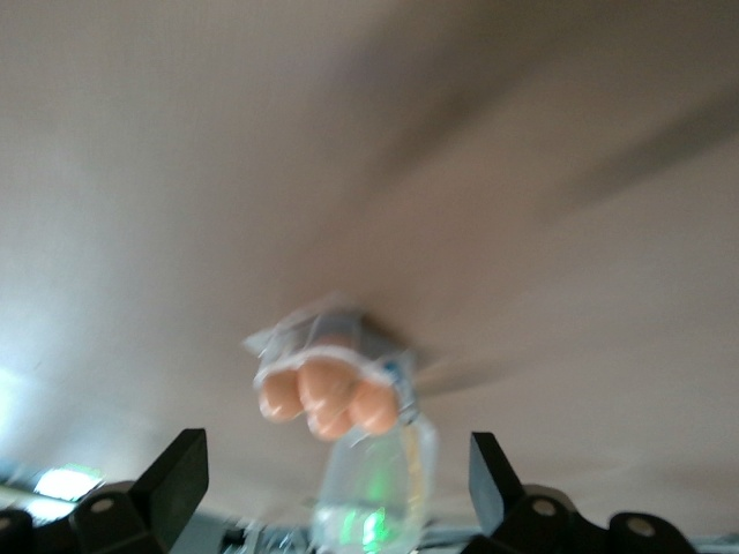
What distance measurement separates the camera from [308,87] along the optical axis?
0.608 feet

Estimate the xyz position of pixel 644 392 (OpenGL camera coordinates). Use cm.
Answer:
(21.5, -9.0, -34.9)

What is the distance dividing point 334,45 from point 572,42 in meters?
0.09

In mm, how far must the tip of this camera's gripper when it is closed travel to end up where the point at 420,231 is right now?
123

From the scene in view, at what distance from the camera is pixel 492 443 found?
0.444 feet

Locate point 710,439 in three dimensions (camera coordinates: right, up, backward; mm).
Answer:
(305, -145, -399)

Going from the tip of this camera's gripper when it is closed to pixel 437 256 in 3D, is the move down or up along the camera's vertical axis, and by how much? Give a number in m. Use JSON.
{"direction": "up", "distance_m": 0.072}

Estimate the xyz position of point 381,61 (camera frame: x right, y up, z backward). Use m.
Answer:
(0.004, 0.084, -0.172)

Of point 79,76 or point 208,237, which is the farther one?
point 208,237

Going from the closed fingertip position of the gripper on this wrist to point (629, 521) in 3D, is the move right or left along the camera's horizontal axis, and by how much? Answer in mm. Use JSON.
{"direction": "right", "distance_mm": 68}

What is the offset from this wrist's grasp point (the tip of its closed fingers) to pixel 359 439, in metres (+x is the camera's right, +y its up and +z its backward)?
(0.000, -0.083, -0.234)

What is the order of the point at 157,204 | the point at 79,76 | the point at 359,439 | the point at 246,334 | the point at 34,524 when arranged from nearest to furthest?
the point at 34,524 < the point at 79,76 < the point at 157,204 < the point at 246,334 < the point at 359,439

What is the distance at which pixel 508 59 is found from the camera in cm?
16.5

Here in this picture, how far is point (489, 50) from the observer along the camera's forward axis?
0.535 ft

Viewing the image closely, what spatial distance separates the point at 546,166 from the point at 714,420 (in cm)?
31.7

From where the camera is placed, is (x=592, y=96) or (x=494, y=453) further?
(x=592, y=96)

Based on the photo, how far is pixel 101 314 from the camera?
385 mm

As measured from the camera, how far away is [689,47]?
0.15 m

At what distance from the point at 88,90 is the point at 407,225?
16.5cm

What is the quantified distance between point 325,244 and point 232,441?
494 mm

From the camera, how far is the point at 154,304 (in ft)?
1.17

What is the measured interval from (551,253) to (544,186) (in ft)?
0.16

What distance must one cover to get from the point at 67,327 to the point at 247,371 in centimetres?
17.3

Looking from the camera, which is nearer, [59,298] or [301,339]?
[301,339]

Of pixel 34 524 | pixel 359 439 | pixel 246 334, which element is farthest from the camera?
pixel 359 439

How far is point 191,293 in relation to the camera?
0.34 metres

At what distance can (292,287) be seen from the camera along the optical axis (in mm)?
307
